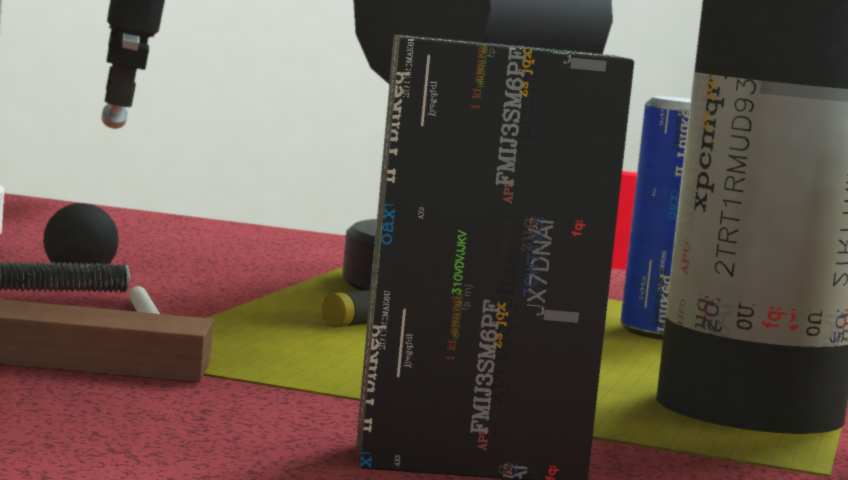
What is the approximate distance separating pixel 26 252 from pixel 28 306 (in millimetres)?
288

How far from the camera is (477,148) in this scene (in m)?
0.643

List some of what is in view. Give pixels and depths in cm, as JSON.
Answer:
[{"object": "ball", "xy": [81, 235], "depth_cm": 98.2}]

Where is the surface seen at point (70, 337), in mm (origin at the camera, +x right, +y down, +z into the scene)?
(-155, 43, 763)

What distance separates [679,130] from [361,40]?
205 mm

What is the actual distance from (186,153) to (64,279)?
11.297 feet

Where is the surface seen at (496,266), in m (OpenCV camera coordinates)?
(0.027, 0.010, 0.650)

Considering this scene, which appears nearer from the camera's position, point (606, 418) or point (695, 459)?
point (695, 459)

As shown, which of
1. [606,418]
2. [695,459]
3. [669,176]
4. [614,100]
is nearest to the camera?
[614,100]

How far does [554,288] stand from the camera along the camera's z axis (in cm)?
65.3

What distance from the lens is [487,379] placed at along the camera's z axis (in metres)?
0.656

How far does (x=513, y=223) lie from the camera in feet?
2.125

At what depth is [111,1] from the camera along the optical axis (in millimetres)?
1235

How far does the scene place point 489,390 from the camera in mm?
656

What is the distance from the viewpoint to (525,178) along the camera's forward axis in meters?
0.646

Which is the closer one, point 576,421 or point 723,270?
point 576,421

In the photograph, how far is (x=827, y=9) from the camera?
751 millimetres

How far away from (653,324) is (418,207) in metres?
0.359
